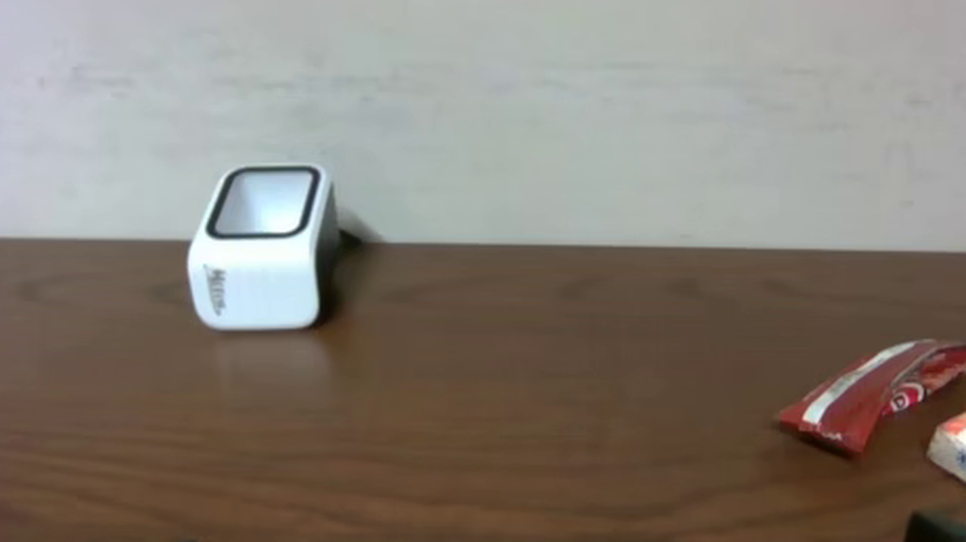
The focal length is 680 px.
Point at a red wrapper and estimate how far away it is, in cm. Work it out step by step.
Location: (891, 377)
Endpoints: (869, 355), (905, 407)
Size in the image = √((905 - 869)² + (407 - 355)²) = 63 px
Actual size ≈ 3.5 cm
Distance from the camera = focal length · actual size / size in the image = 680 · 3.5 / 63 = 37.8 cm
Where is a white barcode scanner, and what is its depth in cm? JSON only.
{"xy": [268, 237], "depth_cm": 46.5}
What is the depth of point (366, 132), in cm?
57.1
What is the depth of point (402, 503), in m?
0.342
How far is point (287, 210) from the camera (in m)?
0.490
